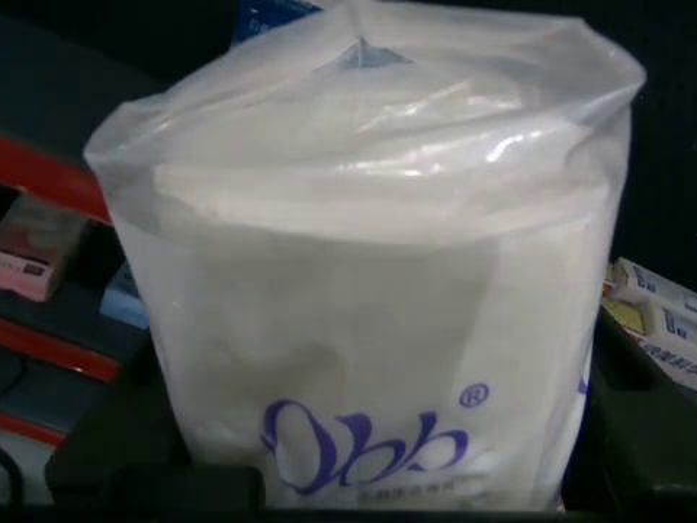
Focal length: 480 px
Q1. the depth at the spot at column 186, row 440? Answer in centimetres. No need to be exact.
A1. 8 cm.

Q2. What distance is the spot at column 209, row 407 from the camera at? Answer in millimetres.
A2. 73 mm.

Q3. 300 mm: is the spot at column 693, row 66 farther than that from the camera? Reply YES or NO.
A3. YES.

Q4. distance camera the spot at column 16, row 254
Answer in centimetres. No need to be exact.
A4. 72 cm.

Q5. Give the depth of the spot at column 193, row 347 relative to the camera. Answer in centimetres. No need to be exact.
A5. 7 cm.

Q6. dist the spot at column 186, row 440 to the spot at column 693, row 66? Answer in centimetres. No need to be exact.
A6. 65 cm.

